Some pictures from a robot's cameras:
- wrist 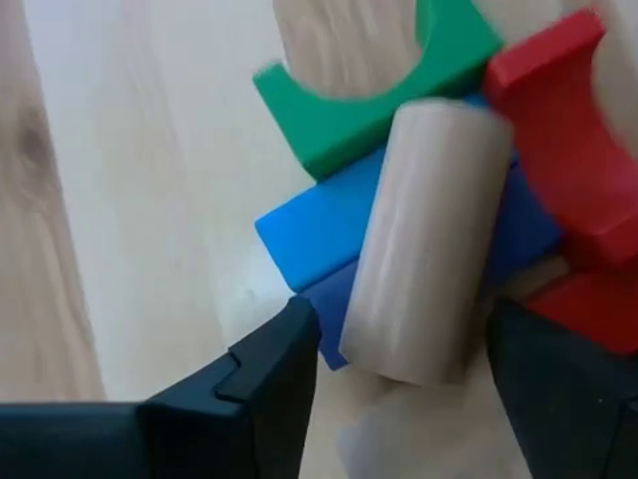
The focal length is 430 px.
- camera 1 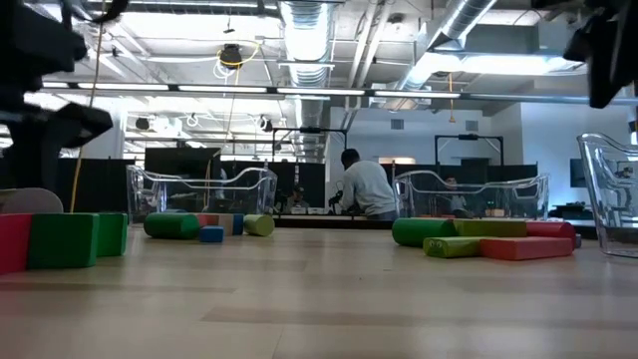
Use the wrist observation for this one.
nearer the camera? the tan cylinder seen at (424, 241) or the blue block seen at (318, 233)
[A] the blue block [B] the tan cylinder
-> B
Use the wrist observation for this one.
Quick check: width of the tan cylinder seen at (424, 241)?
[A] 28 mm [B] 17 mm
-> A
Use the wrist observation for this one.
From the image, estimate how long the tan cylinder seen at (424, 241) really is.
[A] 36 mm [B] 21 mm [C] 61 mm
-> C
